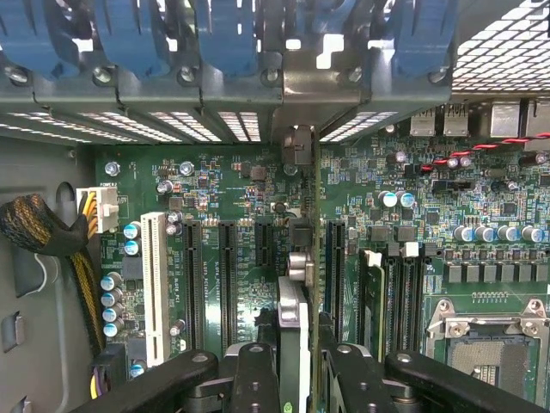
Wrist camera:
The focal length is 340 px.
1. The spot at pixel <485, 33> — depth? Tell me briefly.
3.7 inches.
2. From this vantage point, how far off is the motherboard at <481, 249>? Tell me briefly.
Depth: 7.8 inches.
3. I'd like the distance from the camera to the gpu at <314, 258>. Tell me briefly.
5.3 inches, roughly.
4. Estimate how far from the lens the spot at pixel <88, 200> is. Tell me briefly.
About 6.5 inches.
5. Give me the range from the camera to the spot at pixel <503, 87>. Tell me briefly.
Approximately 5.9 inches.
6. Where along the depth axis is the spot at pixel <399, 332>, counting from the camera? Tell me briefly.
7.9 inches.
